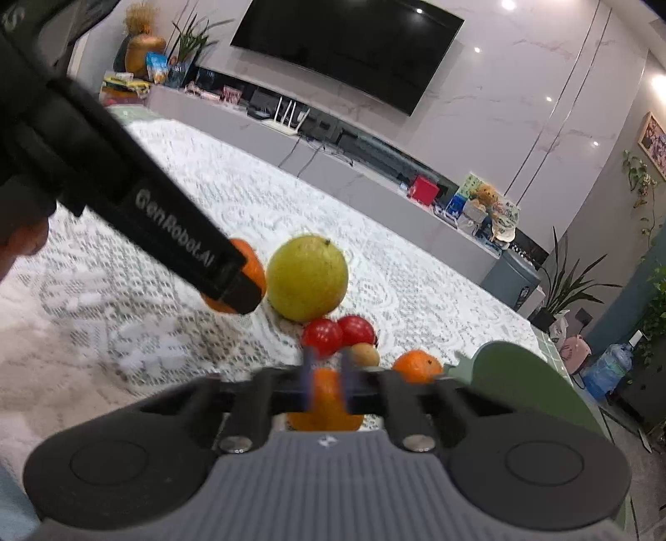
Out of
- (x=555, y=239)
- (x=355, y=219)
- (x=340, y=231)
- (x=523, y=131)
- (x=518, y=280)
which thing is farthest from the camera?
(x=555, y=239)

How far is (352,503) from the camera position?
0.04 metres

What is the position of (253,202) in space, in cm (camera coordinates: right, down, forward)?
(-9.9, -10.3, 40.2)

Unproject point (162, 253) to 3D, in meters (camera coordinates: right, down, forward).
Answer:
(-0.041, -0.007, 0.069)

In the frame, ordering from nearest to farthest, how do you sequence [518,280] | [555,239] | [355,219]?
[355,219]
[518,280]
[555,239]

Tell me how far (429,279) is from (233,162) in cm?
38.3

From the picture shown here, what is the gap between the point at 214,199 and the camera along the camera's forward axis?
361mm

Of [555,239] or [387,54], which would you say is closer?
[387,54]

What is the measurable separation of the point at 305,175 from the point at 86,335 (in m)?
1.54

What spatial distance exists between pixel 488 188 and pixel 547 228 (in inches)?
19.52

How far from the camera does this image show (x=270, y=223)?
37.3cm

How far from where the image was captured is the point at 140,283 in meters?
0.20

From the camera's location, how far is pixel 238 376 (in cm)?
18.5

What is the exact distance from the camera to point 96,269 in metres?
0.19

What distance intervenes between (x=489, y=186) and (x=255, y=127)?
1344mm

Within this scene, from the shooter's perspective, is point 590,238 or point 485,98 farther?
point 590,238

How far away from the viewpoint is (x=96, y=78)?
1.61 meters

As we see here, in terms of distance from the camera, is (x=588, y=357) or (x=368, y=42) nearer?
(x=368, y=42)

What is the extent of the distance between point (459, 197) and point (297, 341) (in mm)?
1672

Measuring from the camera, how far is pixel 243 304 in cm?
14.5

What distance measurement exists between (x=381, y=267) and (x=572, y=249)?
1874mm

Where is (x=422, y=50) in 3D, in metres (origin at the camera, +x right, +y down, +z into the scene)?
(0.504, -1.218, 1.272)

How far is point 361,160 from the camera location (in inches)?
68.69
